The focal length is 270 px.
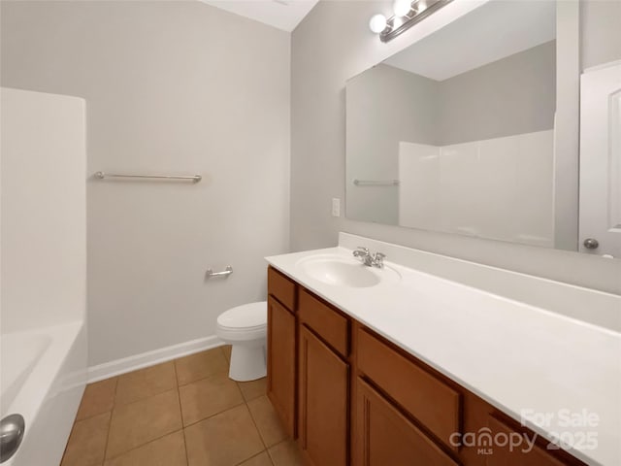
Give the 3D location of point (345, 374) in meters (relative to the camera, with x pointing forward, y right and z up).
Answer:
(0.84, 0.11, -0.45)

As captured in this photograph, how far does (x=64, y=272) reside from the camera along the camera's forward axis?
4.97 feet

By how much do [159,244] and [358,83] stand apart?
166 cm

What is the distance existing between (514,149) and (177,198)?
75.5 inches

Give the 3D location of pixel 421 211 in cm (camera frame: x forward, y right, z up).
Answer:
(123, 51, 10)

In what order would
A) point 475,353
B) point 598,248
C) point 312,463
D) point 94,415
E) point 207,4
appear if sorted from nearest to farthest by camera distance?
point 475,353 → point 598,248 → point 312,463 → point 94,415 → point 207,4

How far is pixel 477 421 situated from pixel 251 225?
1912 millimetres

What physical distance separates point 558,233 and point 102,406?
89.9 inches

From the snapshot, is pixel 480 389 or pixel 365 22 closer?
pixel 480 389

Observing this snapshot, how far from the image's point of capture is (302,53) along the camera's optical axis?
2.07 metres

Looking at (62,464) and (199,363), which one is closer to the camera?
(62,464)

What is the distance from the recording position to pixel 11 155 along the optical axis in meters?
1.38

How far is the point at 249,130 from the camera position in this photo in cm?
211

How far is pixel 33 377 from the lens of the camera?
3.44ft

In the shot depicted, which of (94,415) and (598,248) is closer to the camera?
(598,248)

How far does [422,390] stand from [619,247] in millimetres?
671

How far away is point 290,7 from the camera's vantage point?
1915 mm

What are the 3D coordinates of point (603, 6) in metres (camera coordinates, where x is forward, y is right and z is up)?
(0.73, 0.80, 0.62)

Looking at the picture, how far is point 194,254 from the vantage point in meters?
1.98

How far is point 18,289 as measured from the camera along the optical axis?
141 centimetres

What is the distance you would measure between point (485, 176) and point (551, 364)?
0.67 m

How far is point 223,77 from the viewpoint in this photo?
6.49 ft

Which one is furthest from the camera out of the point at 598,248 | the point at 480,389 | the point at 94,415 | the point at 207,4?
the point at 207,4
